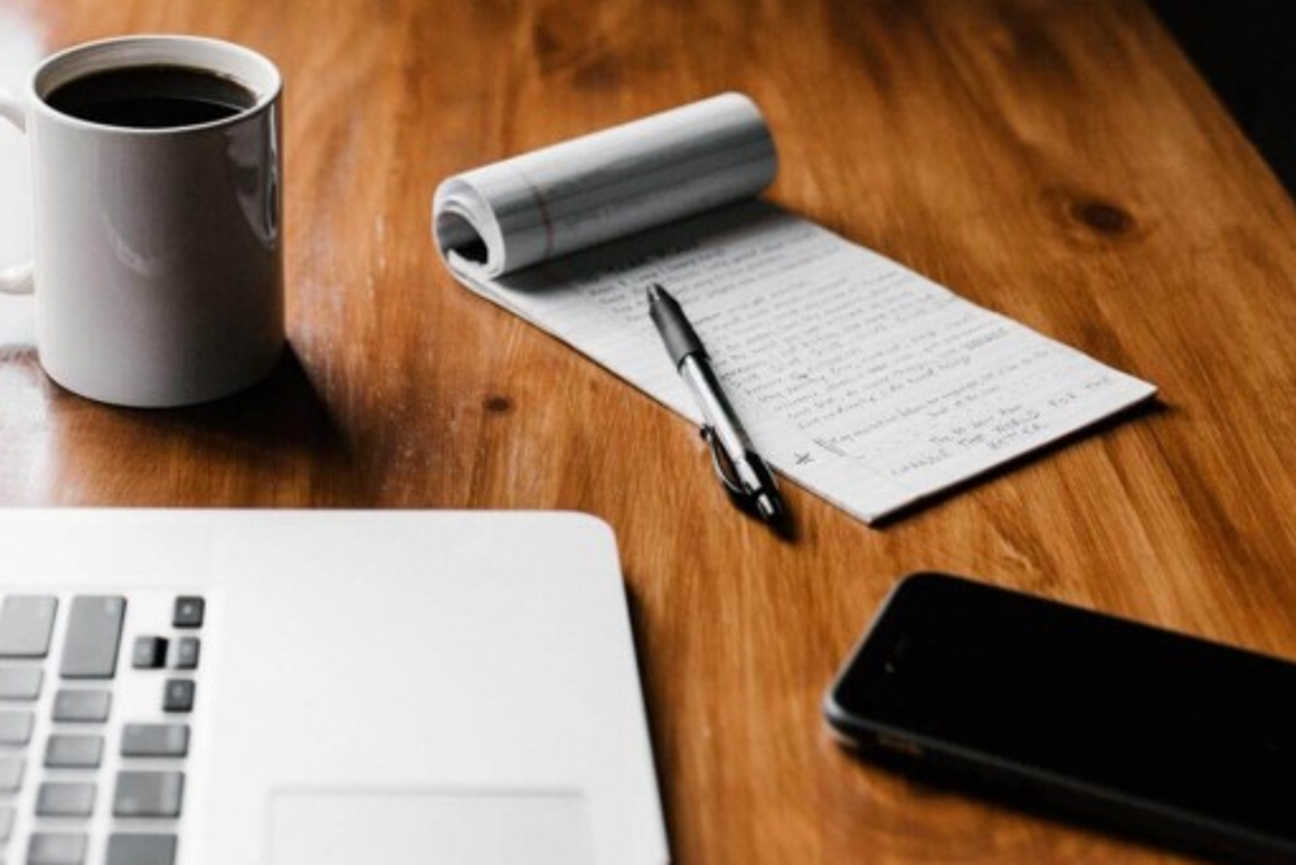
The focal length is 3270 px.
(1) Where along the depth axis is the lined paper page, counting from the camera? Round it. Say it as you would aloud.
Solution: ninety-three centimetres
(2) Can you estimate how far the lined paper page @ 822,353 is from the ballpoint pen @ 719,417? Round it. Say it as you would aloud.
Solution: six centimetres
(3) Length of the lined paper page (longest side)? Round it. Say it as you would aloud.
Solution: twenty centimetres
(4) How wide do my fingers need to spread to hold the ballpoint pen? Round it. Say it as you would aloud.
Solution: one centimetre
